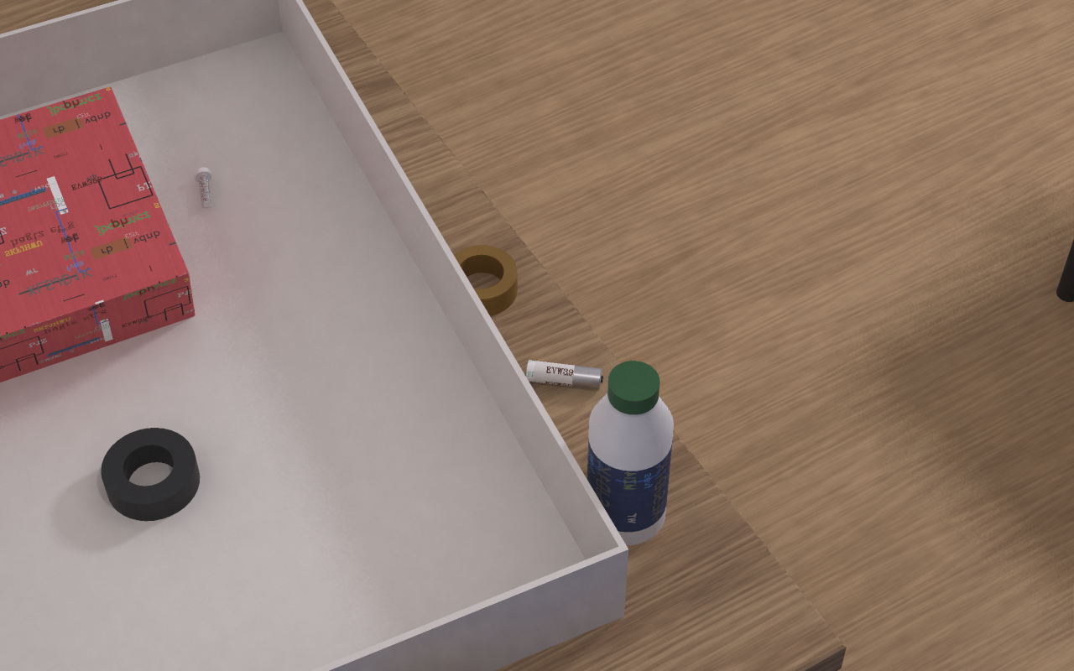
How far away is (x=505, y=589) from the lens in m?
1.107

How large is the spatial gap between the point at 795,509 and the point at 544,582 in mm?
1054

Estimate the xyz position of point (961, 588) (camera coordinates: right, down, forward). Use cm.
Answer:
(46.6, 27.7, 197.1)

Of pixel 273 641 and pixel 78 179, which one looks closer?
pixel 273 641

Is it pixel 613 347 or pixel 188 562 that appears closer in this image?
pixel 188 562

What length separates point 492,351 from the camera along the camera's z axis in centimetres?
116.1

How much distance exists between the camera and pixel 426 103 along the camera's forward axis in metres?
2.468

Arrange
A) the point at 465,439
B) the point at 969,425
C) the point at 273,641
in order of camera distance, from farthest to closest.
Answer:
the point at 969,425, the point at 465,439, the point at 273,641

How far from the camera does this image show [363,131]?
129.0 centimetres

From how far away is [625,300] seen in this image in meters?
2.238

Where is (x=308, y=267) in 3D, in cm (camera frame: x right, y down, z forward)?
(-16.2, -4.9, 127.7)

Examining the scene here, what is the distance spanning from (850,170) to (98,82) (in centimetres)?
124.3

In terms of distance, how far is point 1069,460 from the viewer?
6.824 ft

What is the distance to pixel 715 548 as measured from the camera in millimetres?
1129

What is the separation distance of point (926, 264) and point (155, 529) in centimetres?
137.2

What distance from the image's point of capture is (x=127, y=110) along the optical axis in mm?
1381

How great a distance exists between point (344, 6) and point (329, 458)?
1.540 m
